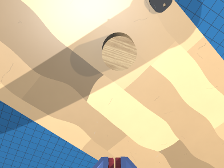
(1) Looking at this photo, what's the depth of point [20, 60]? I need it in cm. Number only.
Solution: 31.2
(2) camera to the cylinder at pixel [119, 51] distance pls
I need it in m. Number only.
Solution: 0.286
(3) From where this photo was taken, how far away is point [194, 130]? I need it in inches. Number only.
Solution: 14.7
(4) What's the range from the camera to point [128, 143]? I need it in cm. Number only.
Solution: 38.2
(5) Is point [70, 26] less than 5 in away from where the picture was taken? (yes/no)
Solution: No
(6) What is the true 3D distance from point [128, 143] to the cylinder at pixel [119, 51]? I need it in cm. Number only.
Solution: 18.3
